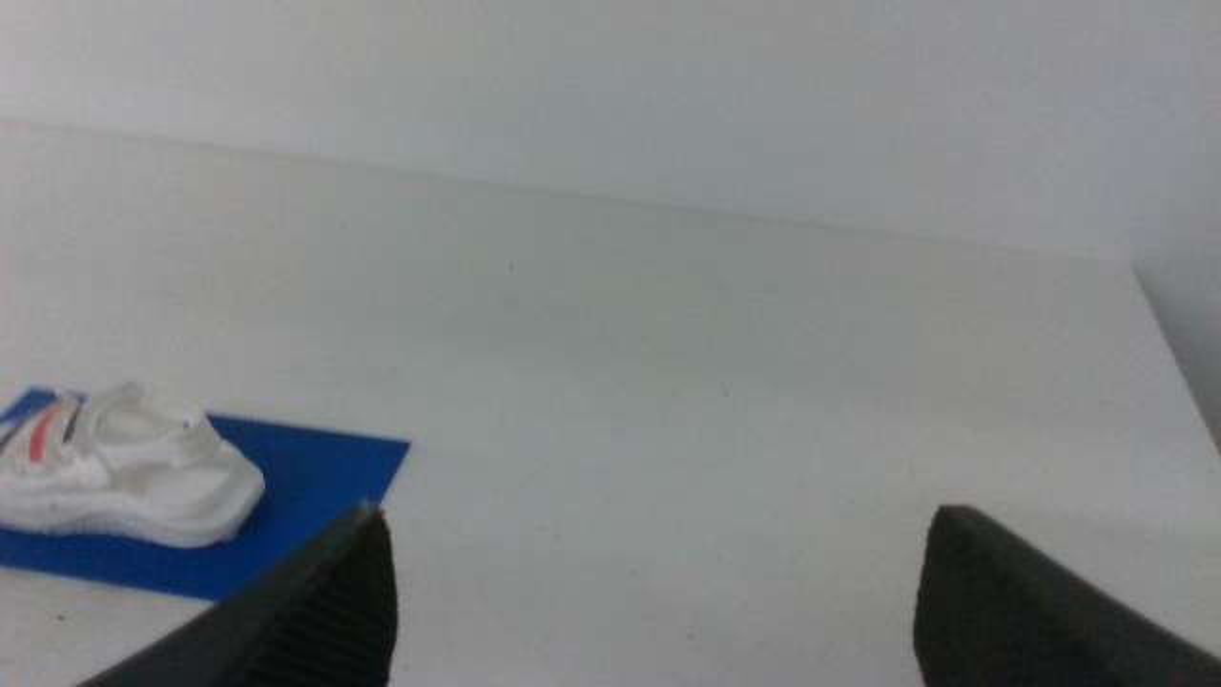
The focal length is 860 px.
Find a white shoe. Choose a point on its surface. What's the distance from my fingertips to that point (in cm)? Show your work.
Where the fingertips would meet: at (651, 580), depth: about 11.9 cm
White shoe: at (117, 468), depth: about 33.3 cm
Ahead = object depth - fingertip depth = 33.3 - 11.9 = 21.4 cm
Right of the fingertips: about -19.2 cm
Down from the fingertips: about 1.4 cm
Distance = sqrt(ahead^2 + right^2 + down^2) = sqrt(21.4^2 + (-19.2)^2 + 1.4^2) = 28.8 cm
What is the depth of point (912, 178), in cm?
57.2
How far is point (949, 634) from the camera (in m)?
0.11
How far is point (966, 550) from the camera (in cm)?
10.5
